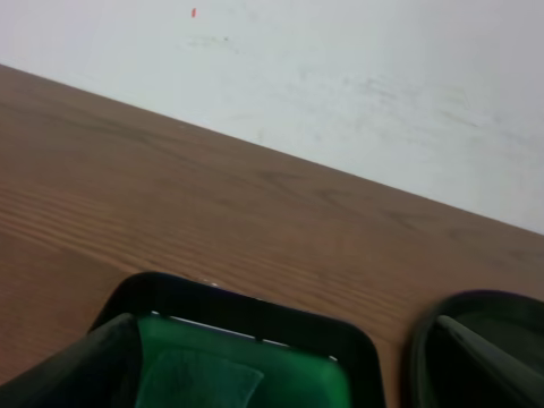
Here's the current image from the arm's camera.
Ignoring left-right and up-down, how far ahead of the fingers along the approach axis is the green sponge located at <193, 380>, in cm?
8.4 cm
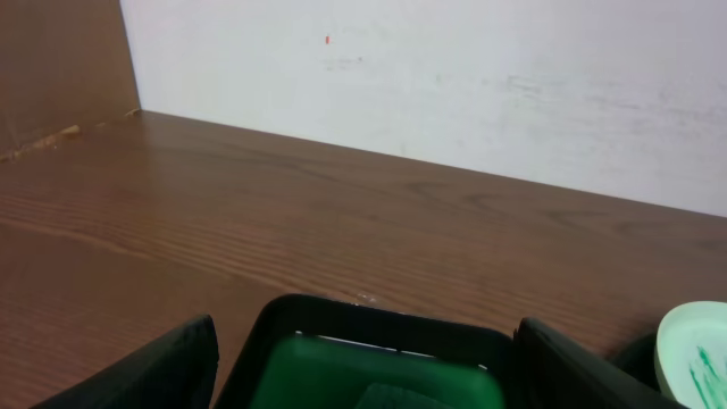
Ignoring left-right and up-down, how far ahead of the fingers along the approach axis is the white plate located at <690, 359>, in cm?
13.4 cm
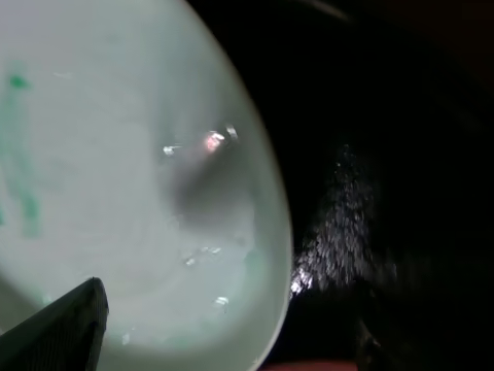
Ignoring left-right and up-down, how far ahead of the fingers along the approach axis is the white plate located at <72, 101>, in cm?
4.7 cm
